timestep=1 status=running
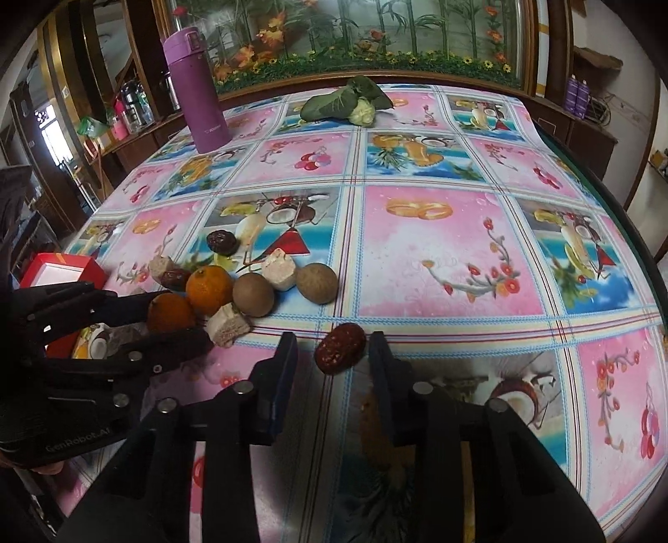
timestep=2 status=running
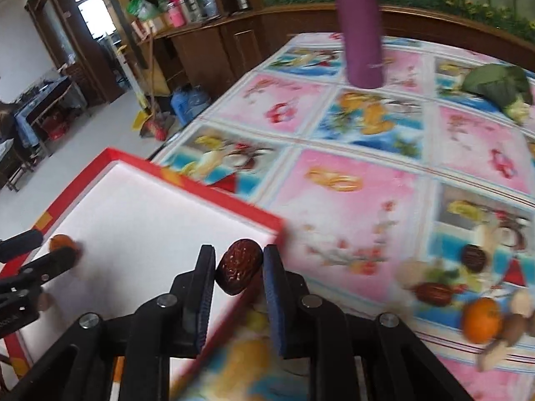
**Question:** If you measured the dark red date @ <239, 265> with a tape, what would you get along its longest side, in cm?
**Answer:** 2.8 cm.

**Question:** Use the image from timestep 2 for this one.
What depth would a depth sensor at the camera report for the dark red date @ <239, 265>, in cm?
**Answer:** 11.3 cm.

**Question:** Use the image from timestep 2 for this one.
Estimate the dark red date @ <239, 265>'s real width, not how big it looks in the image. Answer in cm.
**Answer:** 1.8 cm.

